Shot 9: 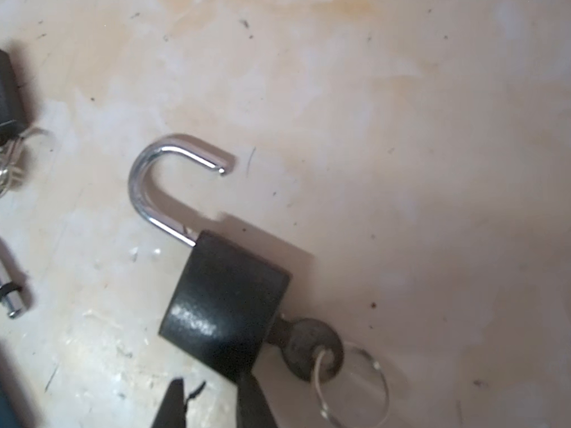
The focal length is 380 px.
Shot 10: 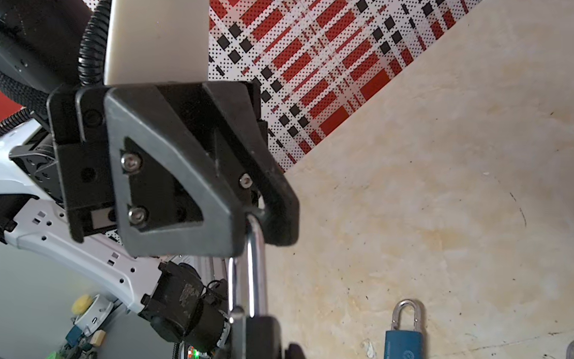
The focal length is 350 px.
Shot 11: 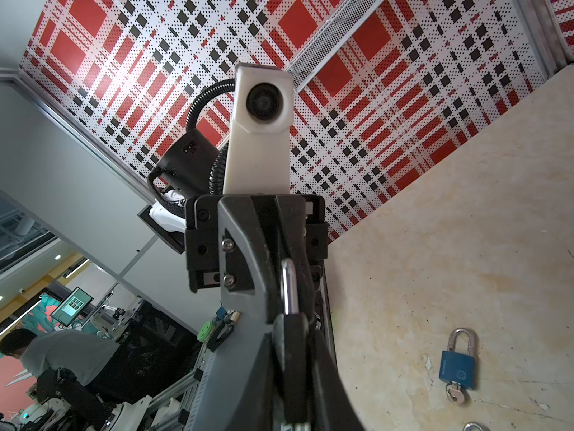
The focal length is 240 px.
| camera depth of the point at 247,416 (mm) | 60 |
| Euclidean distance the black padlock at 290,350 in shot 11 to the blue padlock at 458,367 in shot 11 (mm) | 349 |
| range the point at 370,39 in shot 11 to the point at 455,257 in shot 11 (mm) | 505 |
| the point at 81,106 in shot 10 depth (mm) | 128 |
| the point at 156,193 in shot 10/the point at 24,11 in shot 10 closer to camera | point at 156,193 in shot 10 |
